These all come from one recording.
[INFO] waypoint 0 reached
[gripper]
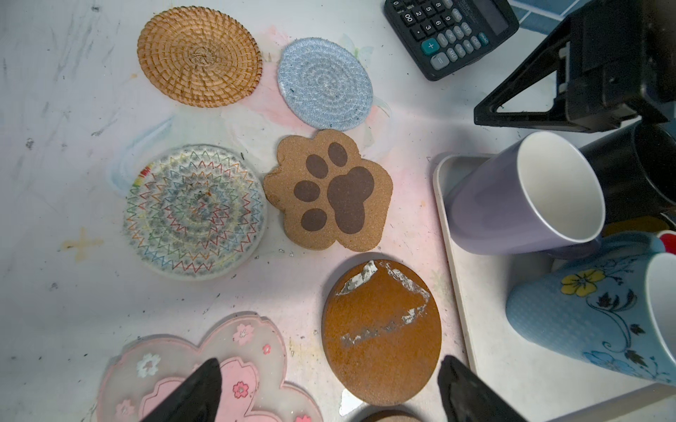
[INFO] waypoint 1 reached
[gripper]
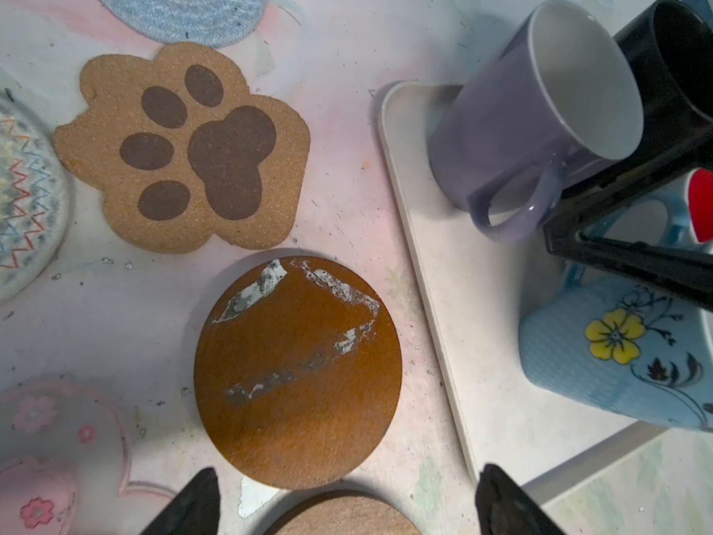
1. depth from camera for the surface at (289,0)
9.4 inches
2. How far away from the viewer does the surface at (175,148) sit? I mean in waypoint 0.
7.9 inches
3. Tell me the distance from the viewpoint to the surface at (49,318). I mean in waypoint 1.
5.8 inches
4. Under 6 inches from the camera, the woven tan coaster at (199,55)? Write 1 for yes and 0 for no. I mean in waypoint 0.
0
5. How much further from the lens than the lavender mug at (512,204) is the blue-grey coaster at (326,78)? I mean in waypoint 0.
2.6 inches
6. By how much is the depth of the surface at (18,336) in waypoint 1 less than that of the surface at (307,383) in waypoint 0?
1.7 inches
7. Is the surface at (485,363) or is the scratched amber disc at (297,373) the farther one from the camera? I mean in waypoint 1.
the surface at (485,363)
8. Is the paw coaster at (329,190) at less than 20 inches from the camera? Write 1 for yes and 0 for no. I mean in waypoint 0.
1
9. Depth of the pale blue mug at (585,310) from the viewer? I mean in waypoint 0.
7.0 inches
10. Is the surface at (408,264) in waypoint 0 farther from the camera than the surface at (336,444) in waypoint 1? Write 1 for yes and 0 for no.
1
